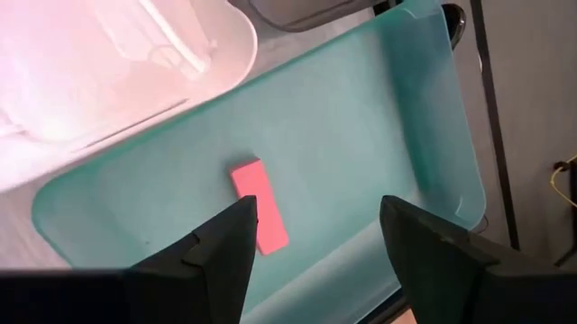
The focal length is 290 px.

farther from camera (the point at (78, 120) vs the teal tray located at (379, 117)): the teal tray located at (379, 117)
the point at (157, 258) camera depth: 6.4 centimetres
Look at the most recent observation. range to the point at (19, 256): 18.3 centimetres
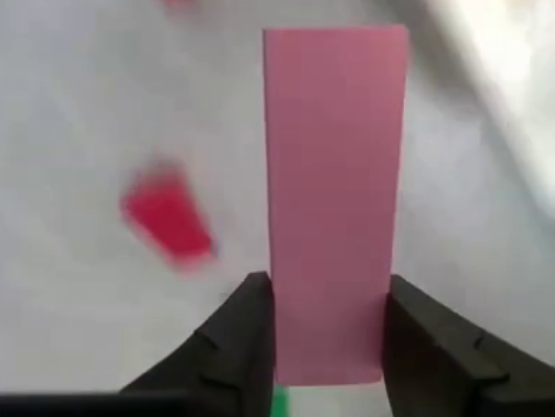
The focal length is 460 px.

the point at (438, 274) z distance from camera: 28.8 centimetres
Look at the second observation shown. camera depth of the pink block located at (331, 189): 8.8 centimetres
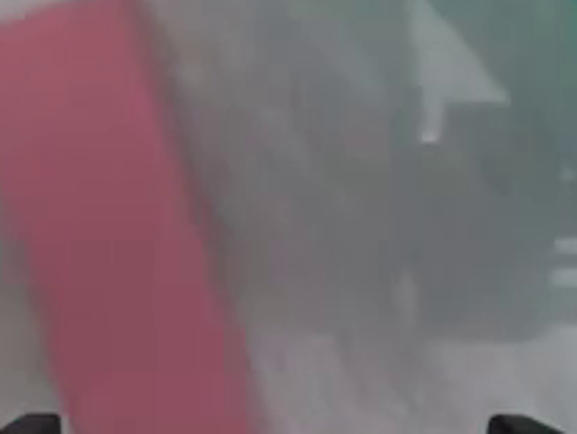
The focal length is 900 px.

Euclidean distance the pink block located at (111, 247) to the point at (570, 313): 6.7 centimetres
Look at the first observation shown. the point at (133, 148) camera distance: 19.6 centimetres
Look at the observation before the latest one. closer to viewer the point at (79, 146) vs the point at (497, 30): the point at (497, 30)
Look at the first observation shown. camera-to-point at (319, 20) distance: 22.3 centimetres
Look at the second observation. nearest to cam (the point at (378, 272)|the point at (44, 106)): the point at (378, 272)
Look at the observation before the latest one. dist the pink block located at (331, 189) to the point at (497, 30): 17.2 centimetres
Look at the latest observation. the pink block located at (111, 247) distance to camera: 12.5 centimetres
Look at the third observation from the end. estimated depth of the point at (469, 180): 23.4 centimetres
